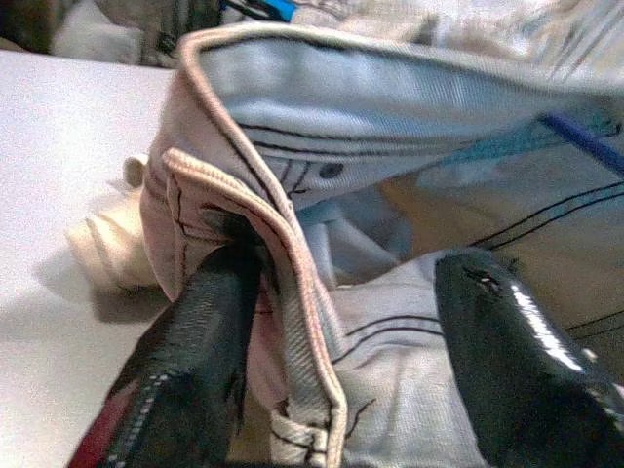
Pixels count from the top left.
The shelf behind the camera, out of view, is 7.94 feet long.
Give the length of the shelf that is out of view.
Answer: 7.94 feet
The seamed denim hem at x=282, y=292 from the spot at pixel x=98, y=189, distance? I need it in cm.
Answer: Around 30.1 cm, point to point.
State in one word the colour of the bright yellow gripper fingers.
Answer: Black
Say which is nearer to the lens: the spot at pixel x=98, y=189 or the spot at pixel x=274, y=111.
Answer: Pretty sure it's the spot at pixel x=274, y=111.
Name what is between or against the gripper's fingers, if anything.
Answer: pale stitched fabric
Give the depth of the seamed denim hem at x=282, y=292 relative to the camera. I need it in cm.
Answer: Looks like 8.7 cm.
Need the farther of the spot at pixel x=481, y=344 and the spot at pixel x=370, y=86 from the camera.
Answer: The more distant is the spot at pixel x=370, y=86.
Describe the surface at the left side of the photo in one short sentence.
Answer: It is a plain, white, flat surface.
